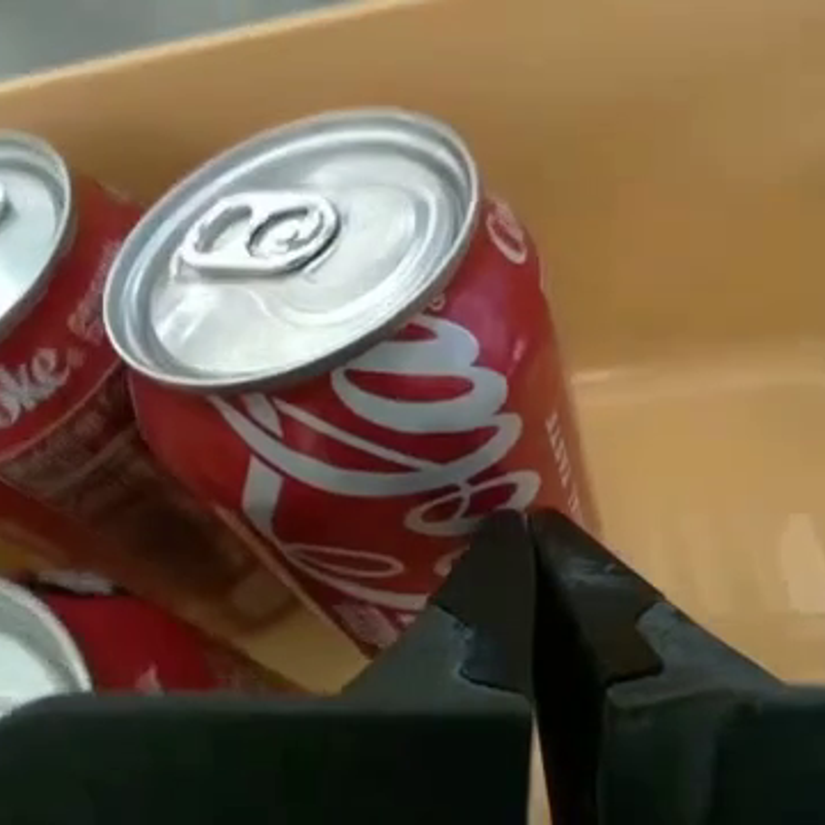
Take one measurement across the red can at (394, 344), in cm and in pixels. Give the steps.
Real span ≈ 5.6 cm
Edges: (180, 477), (535, 257)
Span in the image = √((535 - 180)² + (477 - 257)²) = 418 px
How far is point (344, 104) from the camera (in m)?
0.14
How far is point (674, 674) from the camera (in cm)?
6.1
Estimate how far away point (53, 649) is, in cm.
8.3
